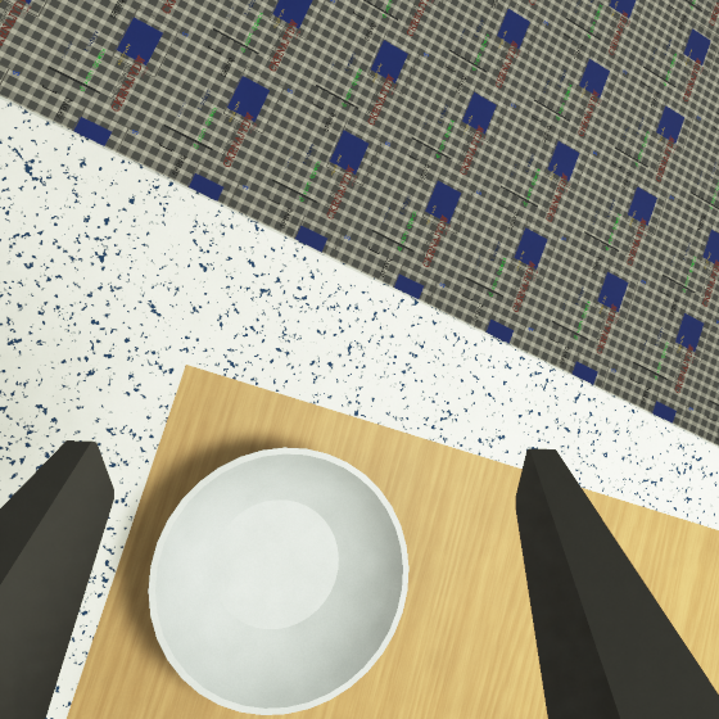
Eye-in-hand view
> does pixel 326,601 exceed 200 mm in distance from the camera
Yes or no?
yes
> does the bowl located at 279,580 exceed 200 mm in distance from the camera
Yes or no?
yes
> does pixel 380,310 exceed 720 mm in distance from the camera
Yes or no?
no
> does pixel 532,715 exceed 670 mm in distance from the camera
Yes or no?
no
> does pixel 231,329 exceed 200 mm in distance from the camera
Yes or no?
yes
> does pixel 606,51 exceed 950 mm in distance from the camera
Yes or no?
yes
